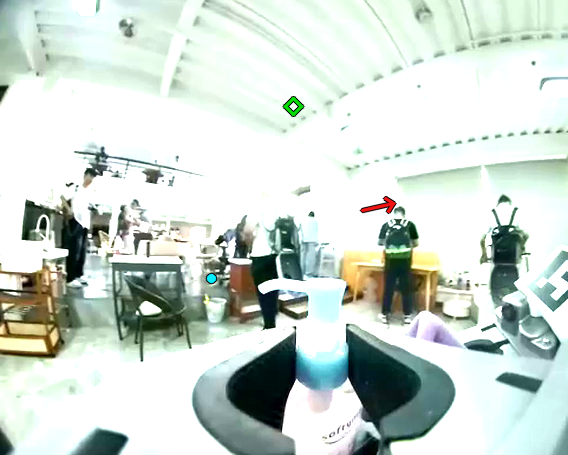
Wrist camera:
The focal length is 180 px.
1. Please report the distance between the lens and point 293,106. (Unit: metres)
~2.29 m
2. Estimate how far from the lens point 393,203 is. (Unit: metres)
~3.22 m
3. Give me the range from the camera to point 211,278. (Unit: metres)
~3.27 m
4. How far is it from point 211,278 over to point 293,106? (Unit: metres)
~3.16 m
